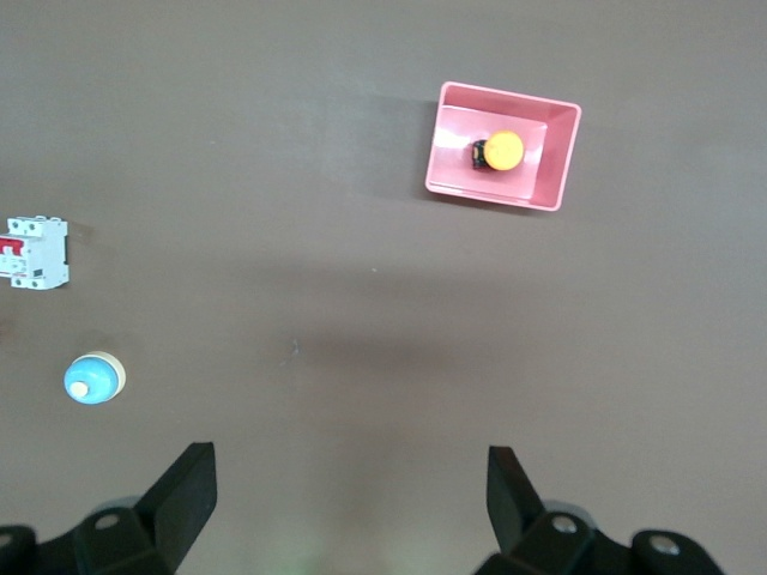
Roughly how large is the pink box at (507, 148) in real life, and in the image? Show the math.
Physical size ≈ 15.2 cm
Edges: (434, 135), (570, 159)
Size in the image = √((570 − 434)² + (159 − 135)²) = 138 px
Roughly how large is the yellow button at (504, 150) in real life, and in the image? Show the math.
Physical size ≈ 4.0 cm
Edges: (483, 150), (523, 150)
Size in the image = 523 − 483 = 40 px
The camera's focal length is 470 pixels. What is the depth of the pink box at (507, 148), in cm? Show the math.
Distance = focal length × physical size / size in the image = 470 × 15.2 / 138 = 51.8 cm
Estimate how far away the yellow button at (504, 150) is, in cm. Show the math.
Distance = focal length × physical size / size in the image = 470 × 4.0 / 40 = 47.0 cm
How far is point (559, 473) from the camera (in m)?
0.64
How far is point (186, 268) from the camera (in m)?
0.56
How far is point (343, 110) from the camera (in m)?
0.53
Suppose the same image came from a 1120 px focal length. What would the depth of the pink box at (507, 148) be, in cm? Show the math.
Distance = focal length × physical size / size in the image = 1120 × 15.2 / 138 = 123.4 cm
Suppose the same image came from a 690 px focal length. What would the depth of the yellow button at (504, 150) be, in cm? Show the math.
Distance = focal length × physical size / size in the image = 690 × 4.0 / 40 = 69.0 cm
